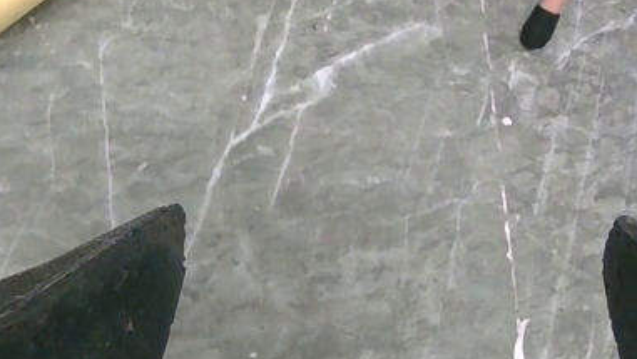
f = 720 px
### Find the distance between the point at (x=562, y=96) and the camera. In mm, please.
460 millimeters

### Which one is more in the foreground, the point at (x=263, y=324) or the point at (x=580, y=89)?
The point at (x=263, y=324)

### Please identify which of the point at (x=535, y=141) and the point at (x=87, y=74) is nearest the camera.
The point at (x=87, y=74)

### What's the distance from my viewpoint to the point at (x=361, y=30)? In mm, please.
414 millimeters

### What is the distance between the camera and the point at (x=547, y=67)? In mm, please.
463 millimeters

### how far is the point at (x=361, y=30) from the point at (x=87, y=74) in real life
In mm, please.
151 millimeters

